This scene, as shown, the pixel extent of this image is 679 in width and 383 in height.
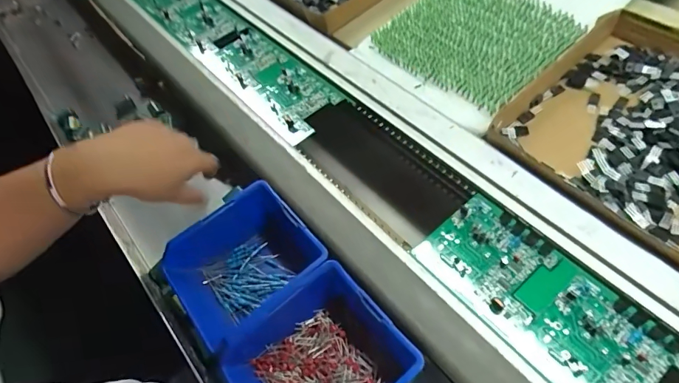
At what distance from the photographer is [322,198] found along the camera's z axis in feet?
1.407

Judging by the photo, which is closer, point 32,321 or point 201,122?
point 32,321

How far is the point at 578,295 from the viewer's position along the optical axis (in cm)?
34.4

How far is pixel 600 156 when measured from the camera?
0.412m

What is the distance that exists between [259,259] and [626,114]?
42.0cm

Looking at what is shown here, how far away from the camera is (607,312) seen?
33.4cm

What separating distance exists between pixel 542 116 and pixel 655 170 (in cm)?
11.9

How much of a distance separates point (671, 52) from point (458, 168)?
0.899ft

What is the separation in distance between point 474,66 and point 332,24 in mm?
222

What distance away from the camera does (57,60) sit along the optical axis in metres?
0.770

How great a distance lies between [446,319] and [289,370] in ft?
0.479

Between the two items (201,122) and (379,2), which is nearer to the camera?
(201,122)

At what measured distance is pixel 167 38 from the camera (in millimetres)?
635

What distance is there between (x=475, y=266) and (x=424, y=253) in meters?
0.046

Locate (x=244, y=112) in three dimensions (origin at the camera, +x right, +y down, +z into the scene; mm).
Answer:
(-116, -96, 507)

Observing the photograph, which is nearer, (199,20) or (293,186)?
(293,186)

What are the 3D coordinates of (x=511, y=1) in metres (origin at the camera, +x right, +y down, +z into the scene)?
(0.227, -0.250, 0.544)

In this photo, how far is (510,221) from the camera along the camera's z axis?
38.5cm

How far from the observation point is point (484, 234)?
0.383 meters

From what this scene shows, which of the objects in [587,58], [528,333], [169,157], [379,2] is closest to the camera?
[528,333]

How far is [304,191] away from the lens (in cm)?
44.1

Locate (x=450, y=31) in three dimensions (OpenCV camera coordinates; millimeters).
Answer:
(147, -211, 547)

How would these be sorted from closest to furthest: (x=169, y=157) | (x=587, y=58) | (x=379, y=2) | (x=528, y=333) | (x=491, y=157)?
1. (x=528, y=333)
2. (x=169, y=157)
3. (x=491, y=157)
4. (x=587, y=58)
5. (x=379, y=2)
